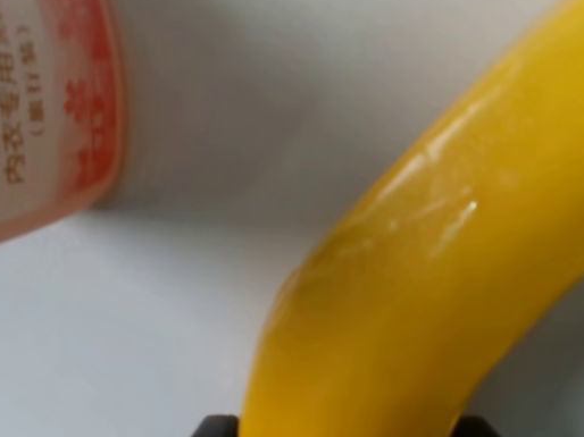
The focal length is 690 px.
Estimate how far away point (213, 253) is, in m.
0.130
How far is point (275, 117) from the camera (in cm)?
11.8
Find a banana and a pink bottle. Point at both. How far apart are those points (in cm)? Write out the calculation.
Banana: at (432, 287), depth ≈ 9.3 cm
Pink bottle: at (34, 106), depth ≈ 10.0 cm
Difference across the image ≈ 6.2 cm
Depth difference = 10.0 - 9.3 = 0.7 cm
Distance = √(difference across the image² + depth difference²) = √(6.2² + 0.7²) = 6.2 cm
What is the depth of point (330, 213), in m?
0.122
